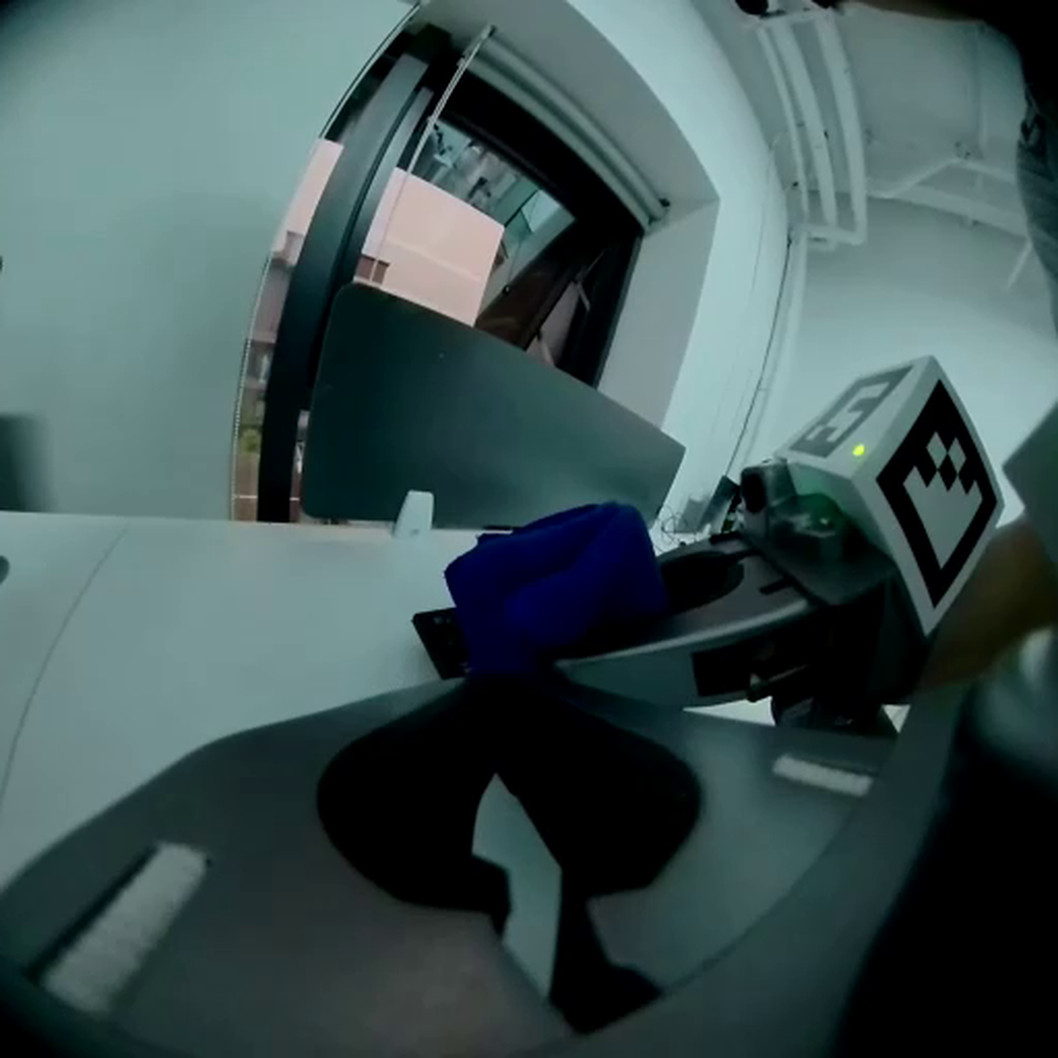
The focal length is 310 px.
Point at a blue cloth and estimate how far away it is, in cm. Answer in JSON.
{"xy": [575, 575], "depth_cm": 10.2}
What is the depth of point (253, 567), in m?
0.227
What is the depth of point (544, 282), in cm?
94.0
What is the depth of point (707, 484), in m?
1.256
